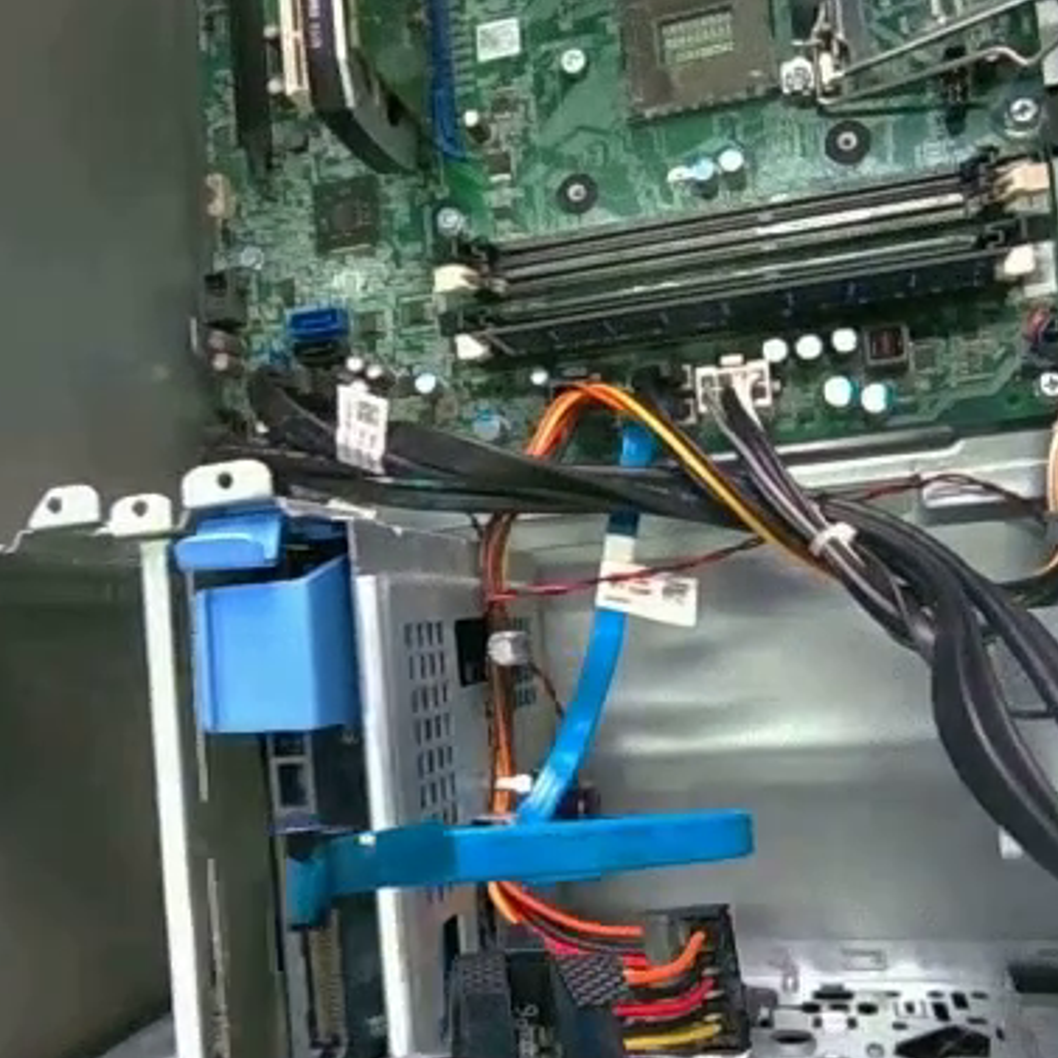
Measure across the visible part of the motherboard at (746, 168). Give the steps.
Real span ≈ 24.3 cm
Opposite edges: (209, 168), (1048, 168)
Apparent span = 1048 − 209 = 839 px
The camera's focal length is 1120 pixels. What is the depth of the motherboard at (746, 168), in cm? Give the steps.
Distance from the camera = focal length × real span / apparent span = 1120 × 24.3 / 839 = 32.4 cm
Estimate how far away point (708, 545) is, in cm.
27.4
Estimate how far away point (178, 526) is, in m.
0.20
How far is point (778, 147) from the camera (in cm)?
30.6
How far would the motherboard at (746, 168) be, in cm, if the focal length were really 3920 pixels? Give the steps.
Distance from the camera = focal length × real span / apparent span = 3920 × 24.3 / 839 = 113.5 cm
